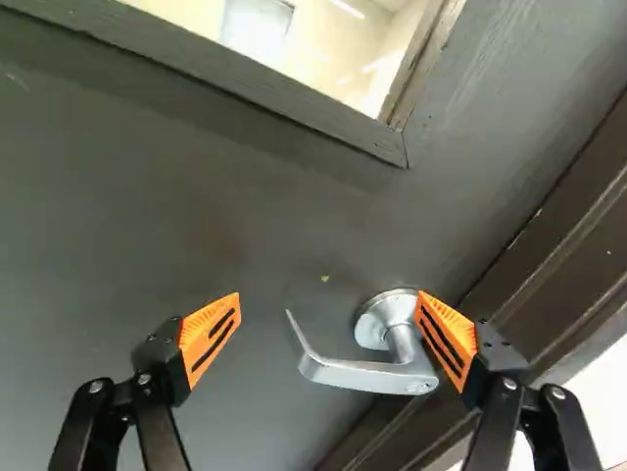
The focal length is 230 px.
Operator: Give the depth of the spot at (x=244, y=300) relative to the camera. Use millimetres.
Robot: ~212 millimetres.
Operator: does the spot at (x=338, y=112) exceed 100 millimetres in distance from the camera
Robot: Yes.
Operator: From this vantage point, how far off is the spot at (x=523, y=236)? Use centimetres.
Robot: ~21 centimetres.
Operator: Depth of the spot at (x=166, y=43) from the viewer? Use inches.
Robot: ~5 inches.
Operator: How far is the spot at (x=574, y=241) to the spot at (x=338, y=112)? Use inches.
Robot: ~8 inches.
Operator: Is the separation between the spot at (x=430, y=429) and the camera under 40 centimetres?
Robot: Yes.
